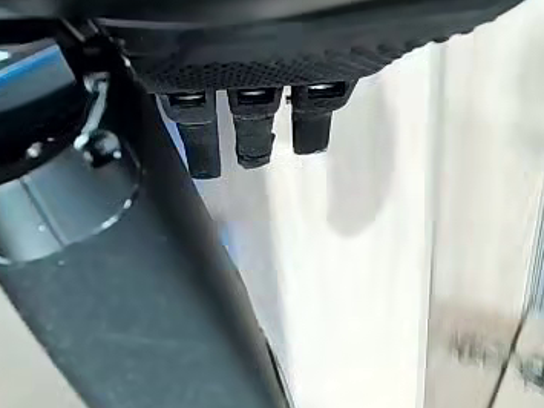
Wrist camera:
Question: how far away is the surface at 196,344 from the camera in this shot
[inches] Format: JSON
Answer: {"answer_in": 2.9}

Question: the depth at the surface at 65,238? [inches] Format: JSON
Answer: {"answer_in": 2.3}

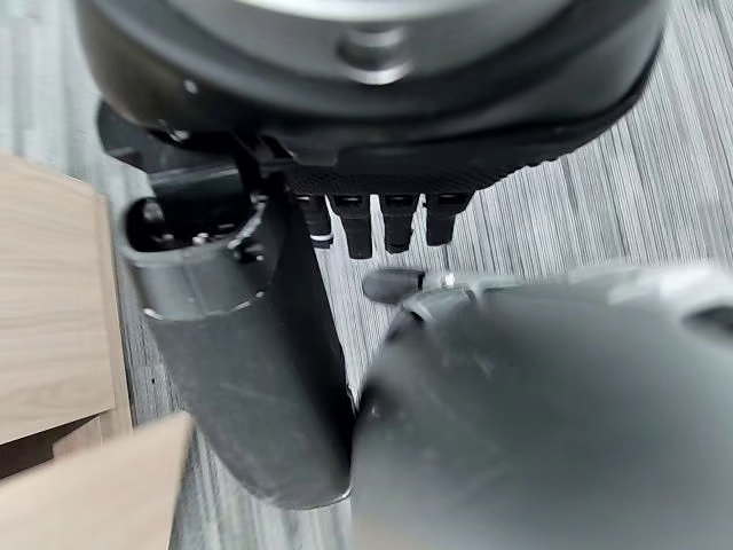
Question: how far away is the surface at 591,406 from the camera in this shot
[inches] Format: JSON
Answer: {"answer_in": 2.5}

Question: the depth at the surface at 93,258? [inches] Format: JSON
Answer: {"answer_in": 23.5}

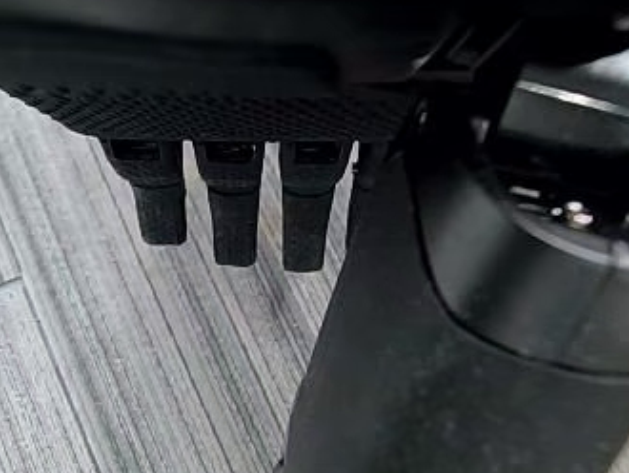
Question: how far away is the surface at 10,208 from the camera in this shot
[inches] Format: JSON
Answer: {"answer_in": 20.7}

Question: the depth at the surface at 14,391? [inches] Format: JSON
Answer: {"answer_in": 19.4}

